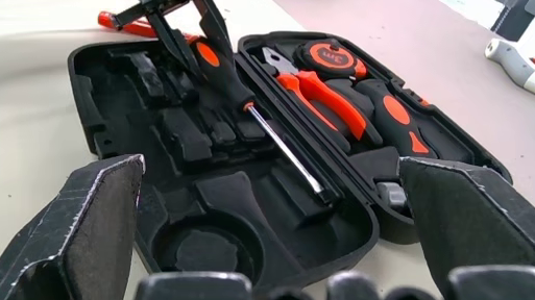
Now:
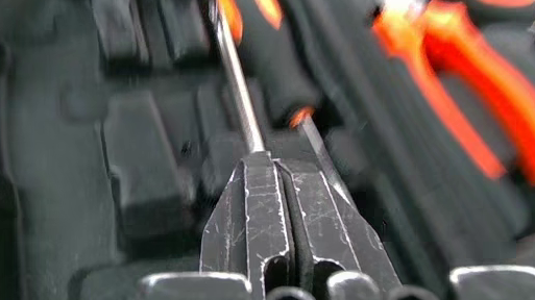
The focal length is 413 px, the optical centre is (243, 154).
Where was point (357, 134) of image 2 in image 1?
[277, 119]
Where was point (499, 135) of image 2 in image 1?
[339, 122]
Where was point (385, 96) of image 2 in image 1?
[285, 106]
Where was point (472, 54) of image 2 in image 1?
[322, 90]
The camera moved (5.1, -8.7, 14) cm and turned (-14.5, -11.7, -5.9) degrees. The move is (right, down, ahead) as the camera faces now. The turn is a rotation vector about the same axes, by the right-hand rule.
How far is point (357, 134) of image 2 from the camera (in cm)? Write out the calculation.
Match in image 1: (277, 119)
Lens distortion: small
Corrected for the turn = (277, 119) rotated by (14.5, 11.7, 5.9) degrees = (379, 14)
Disparity in y = 14 - 134 = -120 px
Pixels from centre = 14 - 154 = -140 px
Depth = (focal length · move down - pixels from centre · move ahead) / disparity = (413 · (-8.7) - (-140) · 14) / (-120) = (-3593.1 - (-1960)) / (-120) = -1633.1 / (-120) = 13.6 cm
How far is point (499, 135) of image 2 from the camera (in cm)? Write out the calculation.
Match in image 1: (339, 122)
Lens distortion: small
Corrected for the turn = (339, 122) rotated by (14.5, 11.7, 5.9) degrees = (451, 22)
Disparity in y = 22 - 135 = -113 px
Pixels from centre = 22 - 154 = -132 px
Depth = (focal length · move down - pixels from centre · move ahead) / disparity = (413 · (-8.7) - (-132) · 14) / (-113) = (-3593.1 - (-1848)) / (-113) = -1745.1 / (-113) = 15.4 cm
